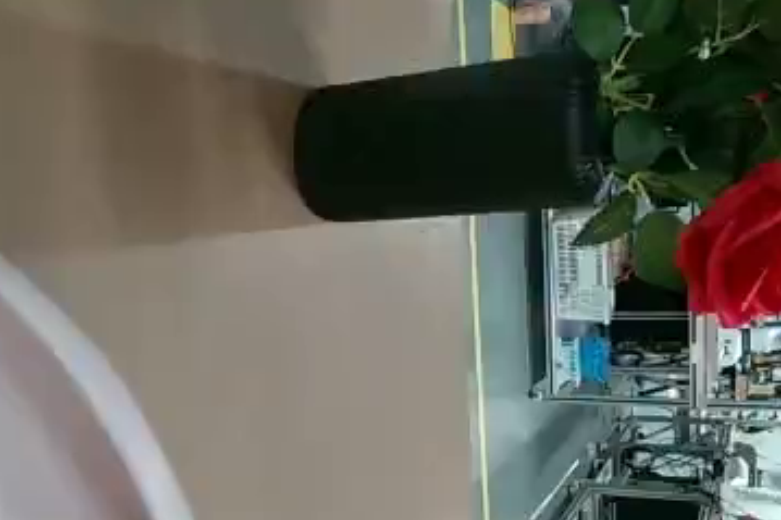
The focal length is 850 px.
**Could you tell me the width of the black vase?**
~9.1 centimetres

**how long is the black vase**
~19.5 centimetres

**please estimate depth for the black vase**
~49.9 centimetres

